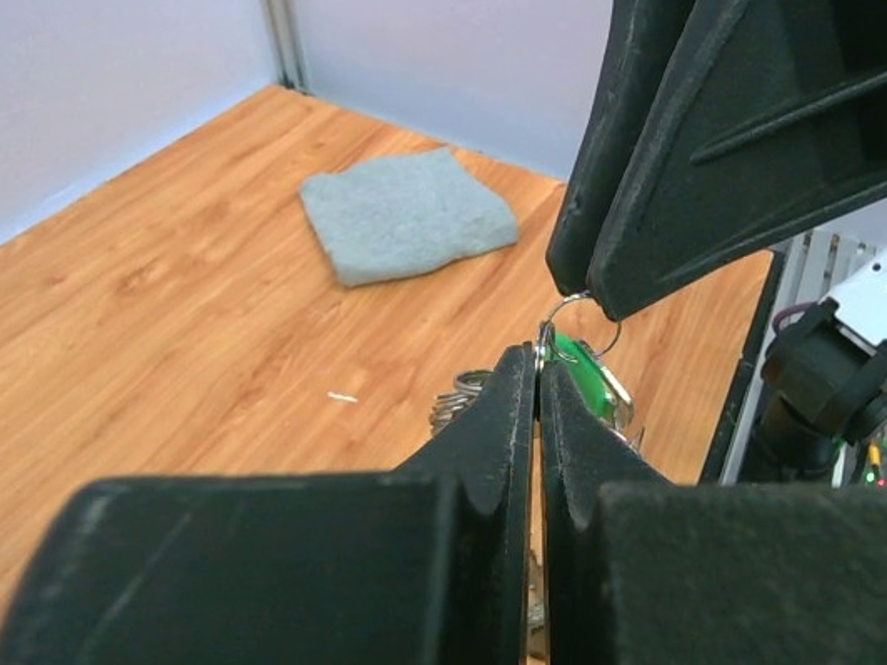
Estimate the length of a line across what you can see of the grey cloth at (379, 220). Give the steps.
True span ≈ 19.1 cm
Endpoints: (319, 237), (491, 190)
Span in pixels = √((491 - 319)² + (237 - 190)²) = 178 px
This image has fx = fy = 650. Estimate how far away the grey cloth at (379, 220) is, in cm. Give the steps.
Distance from the camera = focal length × true span / span in pixels = 650 × 19.1 / 178 = 69.7 cm
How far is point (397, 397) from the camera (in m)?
0.55
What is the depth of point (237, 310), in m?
0.61
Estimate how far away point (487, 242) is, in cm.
68.2
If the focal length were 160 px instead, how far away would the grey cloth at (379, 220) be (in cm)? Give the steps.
Distance from the camera = focal length × true span / span in pixels = 160 × 19.1 / 178 = 17.2 cm
